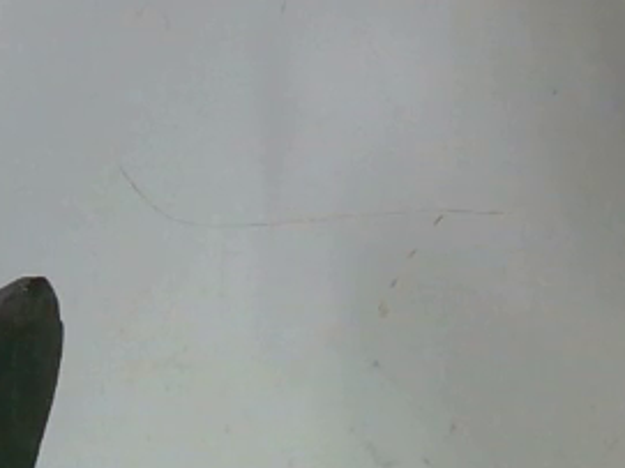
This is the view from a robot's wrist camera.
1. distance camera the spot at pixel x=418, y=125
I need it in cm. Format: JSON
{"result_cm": 44.1}
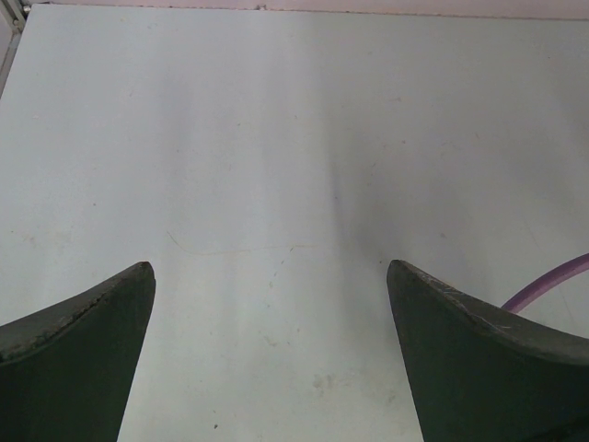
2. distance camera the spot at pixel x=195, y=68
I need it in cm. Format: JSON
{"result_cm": 54.1}
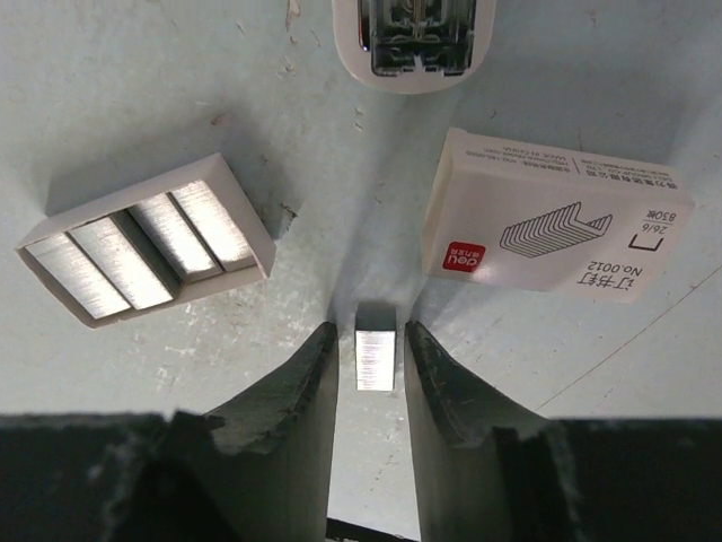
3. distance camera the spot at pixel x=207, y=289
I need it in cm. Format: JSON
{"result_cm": 12.6}
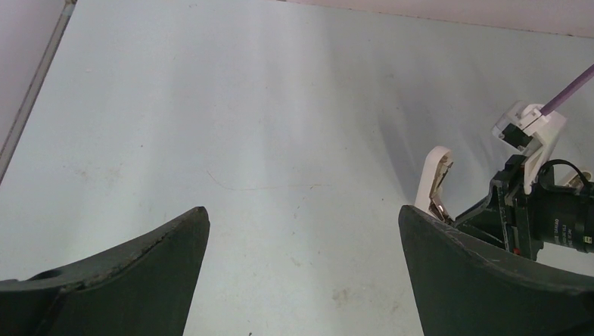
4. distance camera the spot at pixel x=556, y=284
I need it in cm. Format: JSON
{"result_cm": 5.6}
